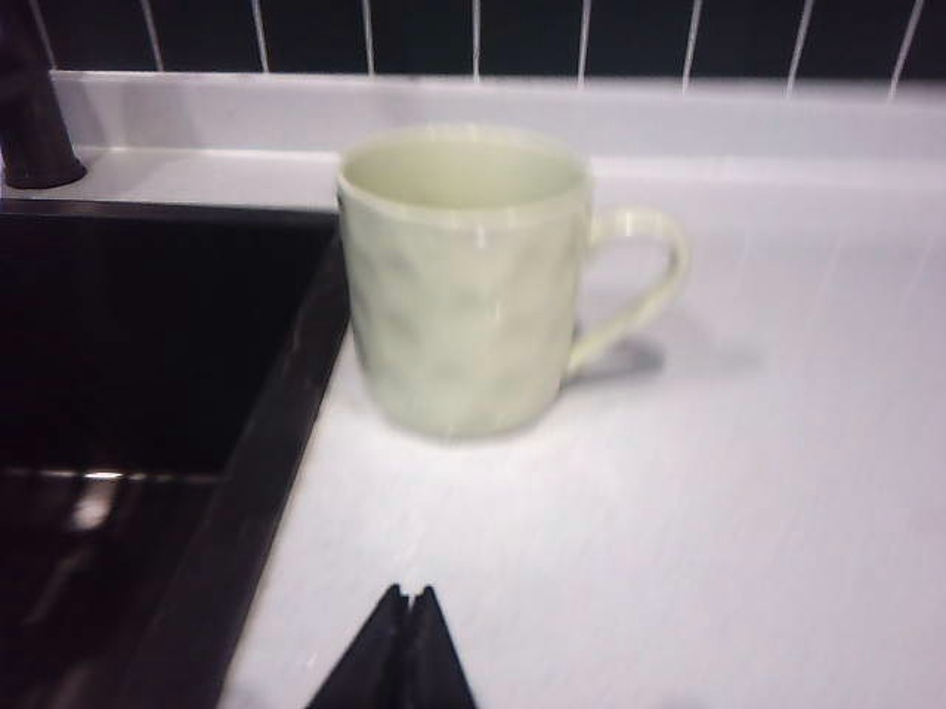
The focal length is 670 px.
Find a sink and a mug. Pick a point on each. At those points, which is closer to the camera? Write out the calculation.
Sink: pixel (133, 338), depth ~ 44.5 cm
Mug: pixel (461, 281), depth ~ 21.3 cm
Comparison: 21.3 < 44.5
Closer: mug
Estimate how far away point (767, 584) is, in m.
0.21
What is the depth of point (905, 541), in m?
0.23
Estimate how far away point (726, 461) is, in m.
0.26
